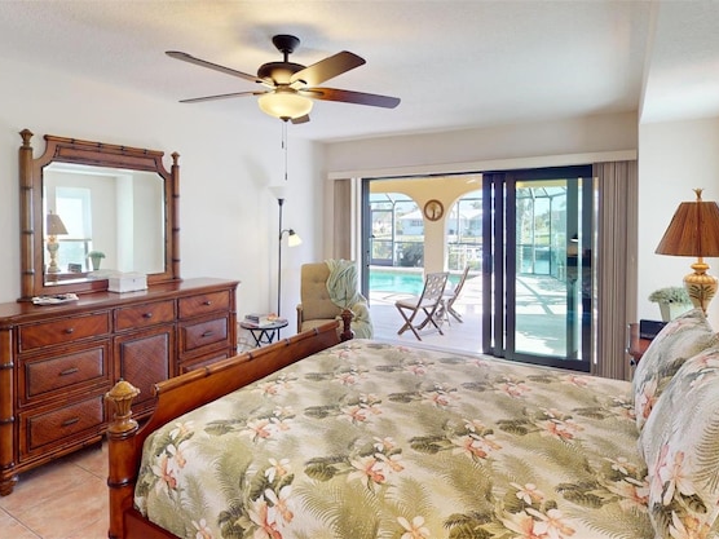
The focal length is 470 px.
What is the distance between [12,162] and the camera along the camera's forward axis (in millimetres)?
2888

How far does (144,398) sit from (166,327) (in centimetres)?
50

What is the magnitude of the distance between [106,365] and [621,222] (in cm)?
419

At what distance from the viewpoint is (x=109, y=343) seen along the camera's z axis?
2.97 m

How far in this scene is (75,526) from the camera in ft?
7.44

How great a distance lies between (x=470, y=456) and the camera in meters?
1.42

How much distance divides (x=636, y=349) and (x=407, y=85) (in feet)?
7.32

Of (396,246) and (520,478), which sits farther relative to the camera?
(396,246)

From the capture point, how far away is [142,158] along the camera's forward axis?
359cm

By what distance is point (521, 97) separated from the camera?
365 cm

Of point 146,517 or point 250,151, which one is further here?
point 250,151

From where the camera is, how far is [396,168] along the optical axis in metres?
5.18

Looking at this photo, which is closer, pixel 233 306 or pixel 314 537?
pixel 314 537

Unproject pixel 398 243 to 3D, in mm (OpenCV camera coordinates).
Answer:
(726, -479, 8758)

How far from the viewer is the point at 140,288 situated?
3.43 metres

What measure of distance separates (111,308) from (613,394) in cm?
283

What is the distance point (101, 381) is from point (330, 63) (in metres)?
2.36

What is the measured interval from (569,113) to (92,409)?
430cm

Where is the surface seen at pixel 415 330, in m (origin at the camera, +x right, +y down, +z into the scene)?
(0.73, 0.80, 6.20)

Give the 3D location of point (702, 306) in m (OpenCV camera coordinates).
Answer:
(1.77, 0.19, 2.48)

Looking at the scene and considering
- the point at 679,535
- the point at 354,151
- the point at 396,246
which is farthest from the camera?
the point at 396,246

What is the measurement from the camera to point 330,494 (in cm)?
127

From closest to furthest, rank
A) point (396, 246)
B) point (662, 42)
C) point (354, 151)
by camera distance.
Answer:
point (662, 42), point (354, 151), point (396, 246)
